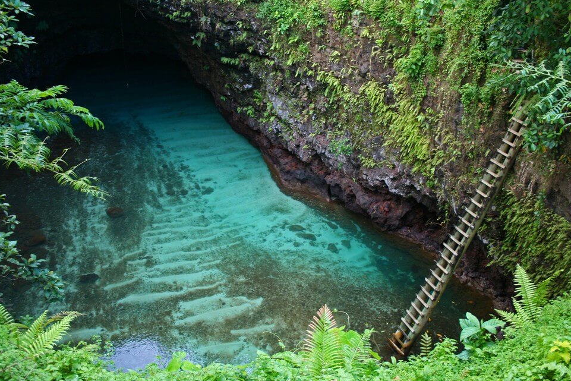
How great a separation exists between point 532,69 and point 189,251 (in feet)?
19.8

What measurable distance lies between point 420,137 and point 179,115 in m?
7.02

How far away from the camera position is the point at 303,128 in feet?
31.3

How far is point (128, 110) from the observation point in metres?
12.2

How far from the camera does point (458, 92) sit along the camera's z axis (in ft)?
22.2

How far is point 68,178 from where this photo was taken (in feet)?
16.1

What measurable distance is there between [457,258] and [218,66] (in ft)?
24.9

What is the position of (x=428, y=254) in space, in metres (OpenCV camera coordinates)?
(2.64, 1.17, 8.28)

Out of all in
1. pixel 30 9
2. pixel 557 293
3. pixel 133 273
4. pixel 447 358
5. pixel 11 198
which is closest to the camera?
pixel 447 358

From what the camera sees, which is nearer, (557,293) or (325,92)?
(557,293)

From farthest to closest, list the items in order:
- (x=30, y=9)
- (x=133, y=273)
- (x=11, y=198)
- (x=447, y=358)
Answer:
(x=30, y=9) > (x=11, y=198) > (x=133, y=273) > (x=447, y=358)

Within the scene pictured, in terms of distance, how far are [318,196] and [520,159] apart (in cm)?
439

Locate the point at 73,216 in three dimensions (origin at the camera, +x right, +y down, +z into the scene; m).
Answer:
(-4.12, 0.51, 8.75)

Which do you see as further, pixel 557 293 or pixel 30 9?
pixel 30 9

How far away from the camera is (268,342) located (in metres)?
6.72

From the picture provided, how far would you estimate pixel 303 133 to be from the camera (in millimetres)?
9578

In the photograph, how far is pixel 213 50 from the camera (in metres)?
10.9

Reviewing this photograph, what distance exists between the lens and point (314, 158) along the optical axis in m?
9.64

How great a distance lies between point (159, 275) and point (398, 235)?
4496 mm

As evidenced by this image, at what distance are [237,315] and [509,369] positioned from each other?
4.03 metres

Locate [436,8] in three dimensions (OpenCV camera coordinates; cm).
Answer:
(207, -250, 615)

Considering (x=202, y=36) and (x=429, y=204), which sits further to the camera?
(x=202, y=36)

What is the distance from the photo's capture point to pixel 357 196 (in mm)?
8914
